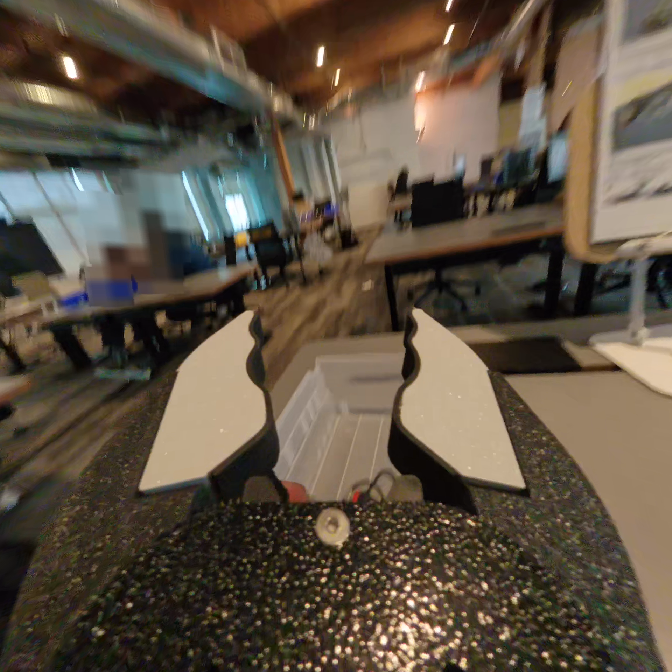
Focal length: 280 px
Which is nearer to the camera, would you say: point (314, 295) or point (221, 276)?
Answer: point (221, 276)
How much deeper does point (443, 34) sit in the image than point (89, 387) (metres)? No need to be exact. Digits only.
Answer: 2.0
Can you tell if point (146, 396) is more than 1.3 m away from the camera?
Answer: yes
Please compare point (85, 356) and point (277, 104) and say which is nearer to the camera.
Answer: point (85, 356)
